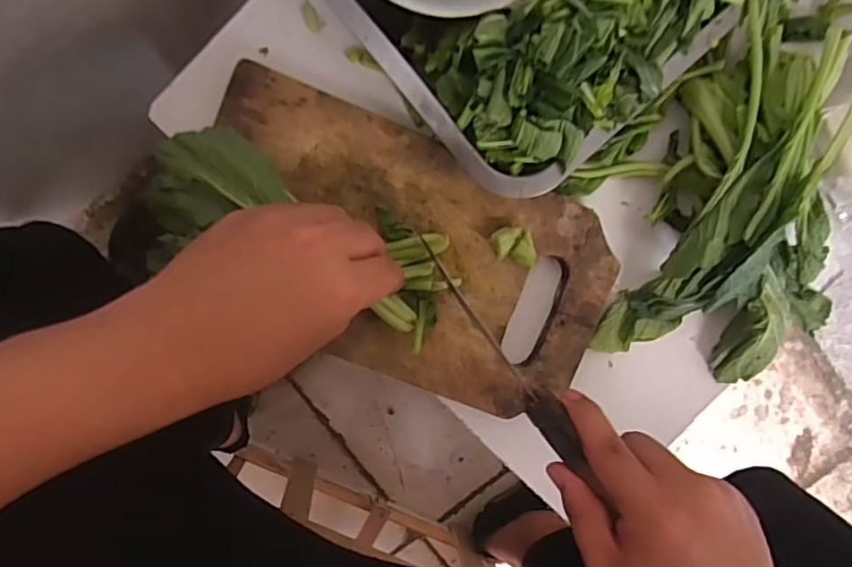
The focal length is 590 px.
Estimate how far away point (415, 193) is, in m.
0.382
